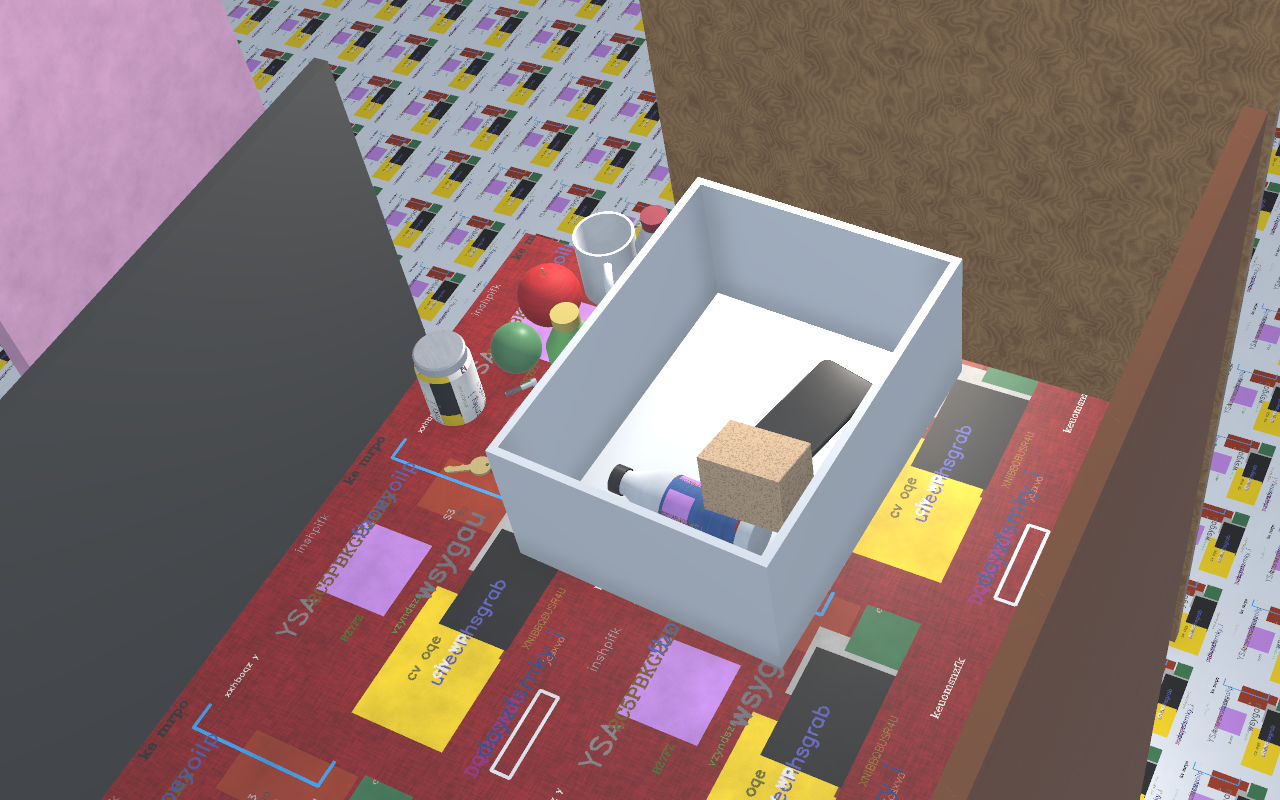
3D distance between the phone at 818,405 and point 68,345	2.5 ft
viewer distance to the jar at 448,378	5.8 ft
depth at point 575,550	5.4 ft
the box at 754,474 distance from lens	5.1 ft
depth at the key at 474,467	5.8 ft
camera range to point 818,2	6.5 ft
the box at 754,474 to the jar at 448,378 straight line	1.2 ft
